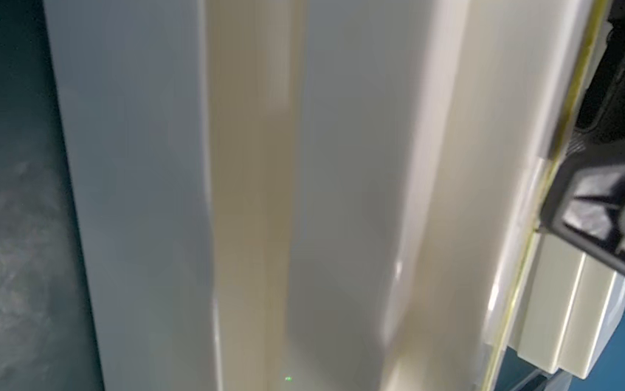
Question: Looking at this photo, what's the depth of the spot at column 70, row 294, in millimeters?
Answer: 139 millimeters.

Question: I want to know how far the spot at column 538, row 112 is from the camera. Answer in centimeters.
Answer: 6.4 centimeters.

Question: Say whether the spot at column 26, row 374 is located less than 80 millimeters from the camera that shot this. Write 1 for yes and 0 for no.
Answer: 0

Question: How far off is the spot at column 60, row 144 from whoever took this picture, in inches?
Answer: 4.9 inches.

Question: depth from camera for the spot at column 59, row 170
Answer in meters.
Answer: 0.125 meters.

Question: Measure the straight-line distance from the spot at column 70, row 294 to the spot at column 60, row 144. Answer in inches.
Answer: 1.6 inches.

